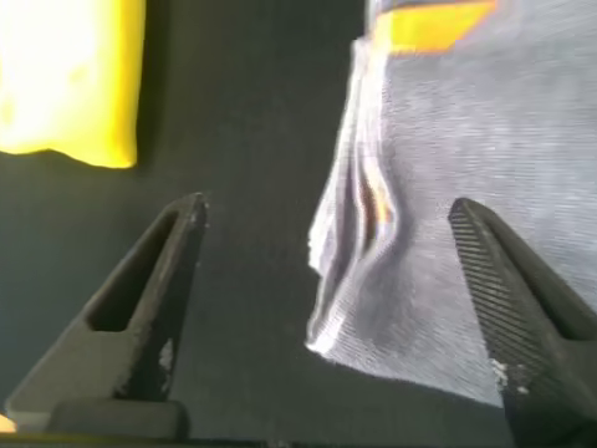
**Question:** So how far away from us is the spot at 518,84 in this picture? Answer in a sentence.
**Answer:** In this image, the depth of the spot at 518,84 is roughly 0.174 m.

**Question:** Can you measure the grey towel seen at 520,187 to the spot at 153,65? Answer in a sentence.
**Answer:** Measured point to point, the grey towel seen at 520,187 and the spot at 153,65 are 0.243 m apart.

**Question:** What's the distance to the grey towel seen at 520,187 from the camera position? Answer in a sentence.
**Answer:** Seen from the camera, the grey towel seen at 520,187 lies at a depth of 0.178 m.

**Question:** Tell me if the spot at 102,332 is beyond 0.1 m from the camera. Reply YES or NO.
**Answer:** NO

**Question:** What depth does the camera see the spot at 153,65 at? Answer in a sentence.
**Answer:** Looking through the camera, the spot at 153,65 is about 0.281 m away.

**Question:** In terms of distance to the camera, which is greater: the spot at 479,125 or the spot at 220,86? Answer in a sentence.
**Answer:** For the spot at 479,125 versus the spot at 220,86, the deeper object is the spot at 220,86.

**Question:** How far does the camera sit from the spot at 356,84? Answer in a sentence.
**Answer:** The camera sees the spot at 356,84 at a depth of 0.205 m.

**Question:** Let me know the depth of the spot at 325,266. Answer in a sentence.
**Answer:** The distance between the lens and the spot at 325,266 is 0.223 m.

